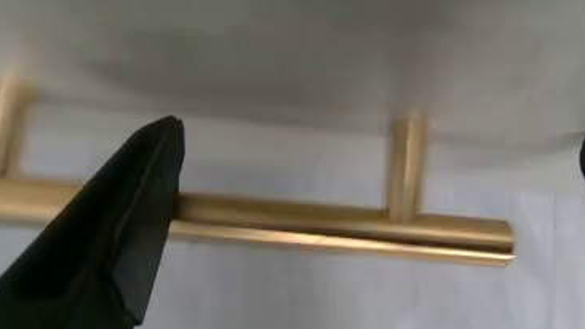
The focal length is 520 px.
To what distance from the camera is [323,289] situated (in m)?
0.54

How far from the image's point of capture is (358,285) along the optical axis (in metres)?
0.54

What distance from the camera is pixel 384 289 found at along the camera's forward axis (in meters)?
0.54

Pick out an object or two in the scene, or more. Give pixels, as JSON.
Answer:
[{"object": "handle", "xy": [254, 211]}]

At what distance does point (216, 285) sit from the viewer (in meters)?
0.54

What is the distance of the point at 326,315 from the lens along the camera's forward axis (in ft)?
1.75

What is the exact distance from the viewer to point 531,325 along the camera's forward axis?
0.53m
